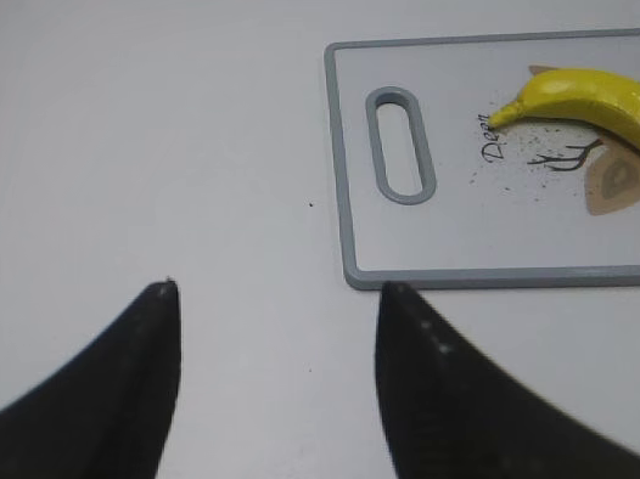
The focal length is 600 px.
1. Which way, right or left, should the robot turn its wrist to bring the banana to the middle of the picture?
right
2. Pushing it away from the image centre, which direction does the cutting board at (x=452, y=202) go: right or left?
right
3. To look directly at the banana, should a person facing the camera head-on turn right or left?
left
